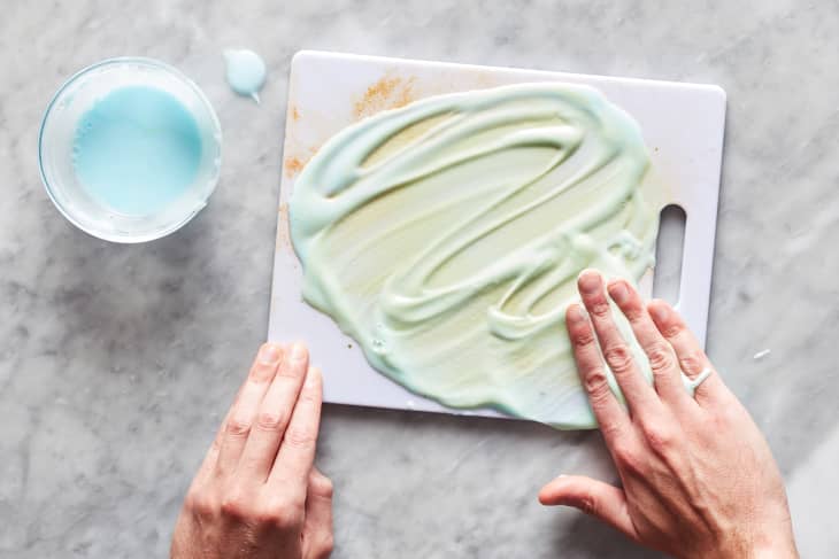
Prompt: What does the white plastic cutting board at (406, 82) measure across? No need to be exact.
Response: I'd estimate 288 mm.

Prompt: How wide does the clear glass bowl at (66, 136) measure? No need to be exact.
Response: roughly 116 mm

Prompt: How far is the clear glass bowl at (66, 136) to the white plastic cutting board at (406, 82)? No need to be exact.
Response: Estimated: 220 mm.

